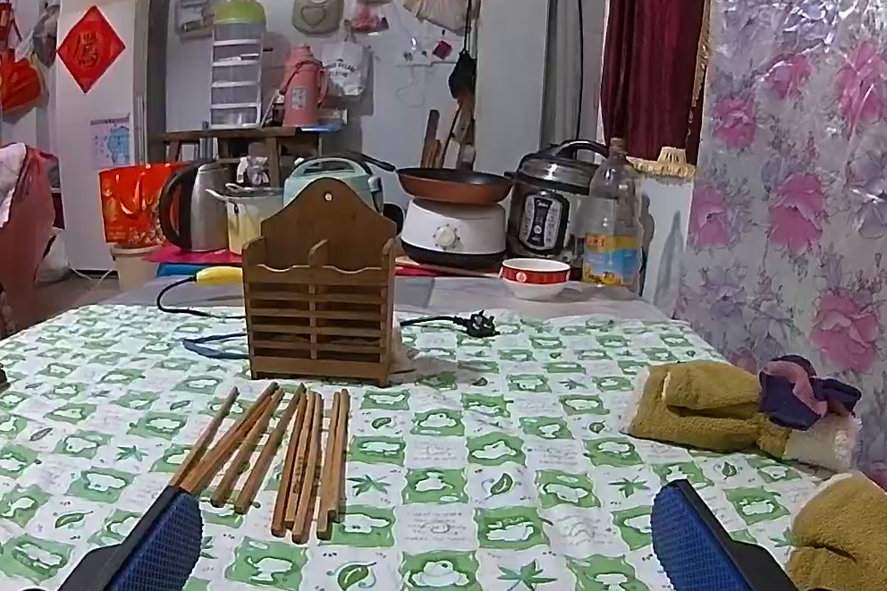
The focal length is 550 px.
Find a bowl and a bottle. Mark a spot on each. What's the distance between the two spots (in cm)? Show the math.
Bowl: pixel (534, 279), depth ≈ 90.6 cm
Bottle: pixel (613, 206), depth ≈ 94.2 cm
Difference across the image ≈ 21.3 cm
Depth difference = 94.2 - 90.6 = 3.6 cm
Total distance = sqrt(difference across the image^2 + depth difference^2) = sqrt(21.3^2 + 3.6^2) = 21.6 cm
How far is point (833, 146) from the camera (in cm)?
47.6
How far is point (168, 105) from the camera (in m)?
2.467
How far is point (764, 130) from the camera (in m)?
0.609
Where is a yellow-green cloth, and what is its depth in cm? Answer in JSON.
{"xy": [862, 544], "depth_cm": 21.3}
